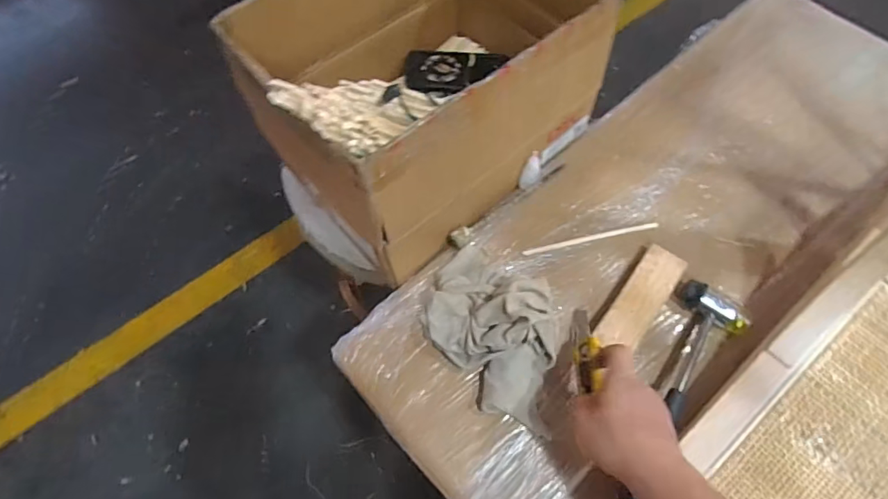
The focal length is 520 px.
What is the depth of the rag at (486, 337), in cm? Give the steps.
Endpoints: (467, 246), (547, 437)
Actual size: about 25.0 cm
Size in pixels = sqrt((547 - 467)^2 + (437 - 246)^2) = 207 px
Distance from the camera = focal length * actual size / size in pixels = 520 * 25.0 / 207 = 62.8 cm
